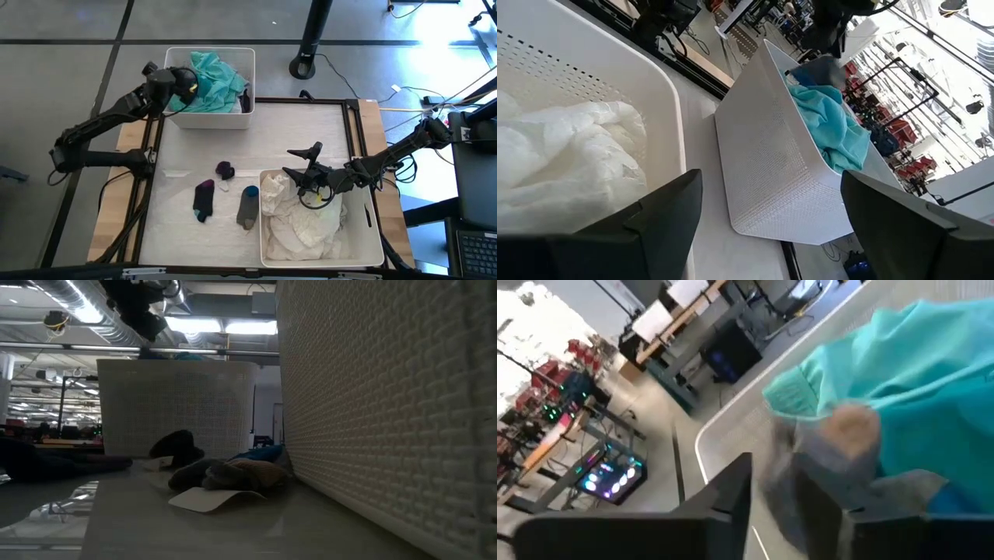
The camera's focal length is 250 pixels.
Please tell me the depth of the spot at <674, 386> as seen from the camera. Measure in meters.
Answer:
2.80 m
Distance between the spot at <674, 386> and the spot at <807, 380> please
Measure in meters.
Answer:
2.74 m
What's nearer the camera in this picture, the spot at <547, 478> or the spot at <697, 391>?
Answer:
the spot at <547, 478>
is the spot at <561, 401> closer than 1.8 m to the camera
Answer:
no
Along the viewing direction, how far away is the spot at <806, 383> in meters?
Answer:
0.22 m
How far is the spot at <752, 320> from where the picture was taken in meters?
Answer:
2.92 m
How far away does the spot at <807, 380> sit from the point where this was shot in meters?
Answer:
0.22 m
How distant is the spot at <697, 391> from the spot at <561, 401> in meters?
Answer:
1.56 m
